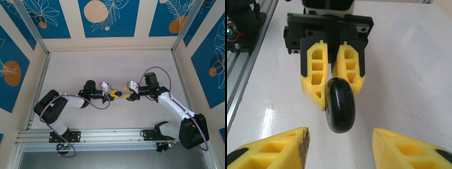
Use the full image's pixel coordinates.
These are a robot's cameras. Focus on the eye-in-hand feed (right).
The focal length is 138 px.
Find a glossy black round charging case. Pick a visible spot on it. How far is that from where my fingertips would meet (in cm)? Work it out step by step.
Where the fingertips would meet: pixel (340, 134), depth ≈ 9.4 cm
Glossy black round charging case: pixel (340, 106), depth ≈ 10.7 cm
Forward = object depth - fingertip depth = 10.7 - 9.4 = 1.3 cm
Right of the fingertips ≈ 0.0 cm
Down from the fingertips ≈ -1.7 cm
Distance = √(forward² + right² + down²) = √(1.3² + 0.0² + (-1.7)²) = 2.1 cm
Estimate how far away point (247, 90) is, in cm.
29.4
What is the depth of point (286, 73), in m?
0.332
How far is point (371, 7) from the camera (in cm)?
58.6
